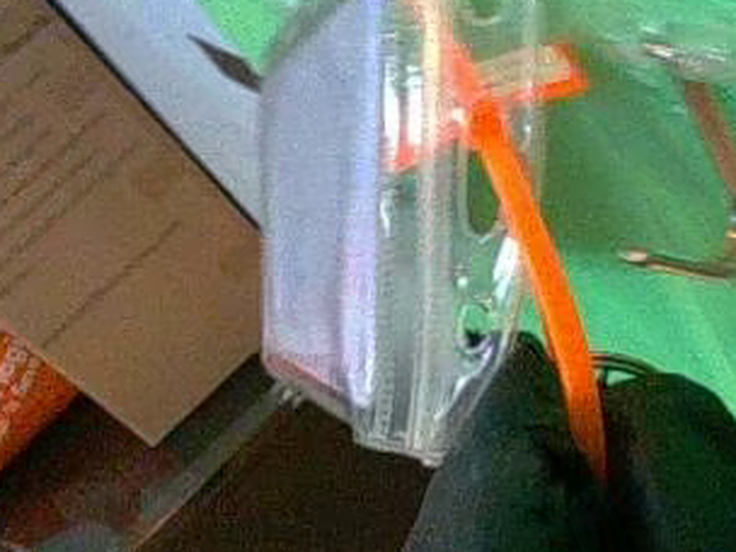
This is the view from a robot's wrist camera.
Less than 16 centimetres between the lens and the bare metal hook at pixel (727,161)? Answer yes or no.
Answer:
Yes.
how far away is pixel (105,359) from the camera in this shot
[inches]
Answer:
Approximately 27.3 inches.
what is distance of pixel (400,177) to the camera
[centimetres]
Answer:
Approximately 10.2 centimetres.
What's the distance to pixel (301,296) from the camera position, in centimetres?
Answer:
Approximately 13.4 centimetres.
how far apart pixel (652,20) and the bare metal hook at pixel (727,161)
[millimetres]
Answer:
Approximately 16 millimetres.
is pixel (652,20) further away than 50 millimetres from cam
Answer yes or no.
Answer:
Yes.
